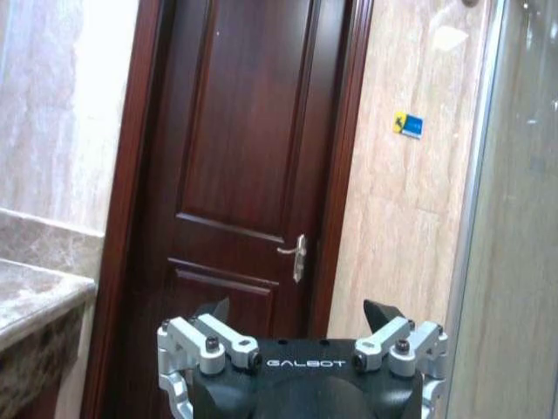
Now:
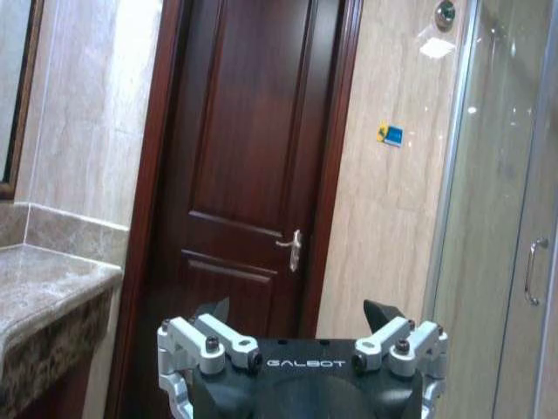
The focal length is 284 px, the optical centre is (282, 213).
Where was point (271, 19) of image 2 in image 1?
out of view
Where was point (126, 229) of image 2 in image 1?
[101, 235]
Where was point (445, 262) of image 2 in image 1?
[472, 271]
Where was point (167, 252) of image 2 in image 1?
[151, 261]
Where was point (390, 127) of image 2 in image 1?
[408, 116]
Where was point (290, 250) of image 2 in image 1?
[294, 258]
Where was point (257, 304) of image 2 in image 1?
[256, 320]
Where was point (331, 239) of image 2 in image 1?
[341, 245]
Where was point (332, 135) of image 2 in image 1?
[342, 125]
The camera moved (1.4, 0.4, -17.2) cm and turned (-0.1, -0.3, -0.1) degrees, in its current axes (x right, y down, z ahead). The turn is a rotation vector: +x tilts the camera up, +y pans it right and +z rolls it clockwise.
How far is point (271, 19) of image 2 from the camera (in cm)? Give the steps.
Match in image 1: out of view, so can't triangulate
Estimated depth ≈ 131.2 cm
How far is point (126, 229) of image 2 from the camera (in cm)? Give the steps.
Match in image 1: (101, 235)
Lens distortion: small
Corrected for the turn = (101, 235) rotated by (0.1, 0.3, 0.1) degrees = (103, 234)
Parallax in x = 103 − 126 = -23 px
Pixels from centre = 103 − 282 = -179 px
Depth = (focal length × move right − pixels from centre × move ahead) ÷ parallax = (284 × 1.4 − (-179) × (-17.2)) ÷ (-23) = (397.6 − 3078.8) ÷ (-23) = -2681.2 ÷ (-23) = 116.6 cm
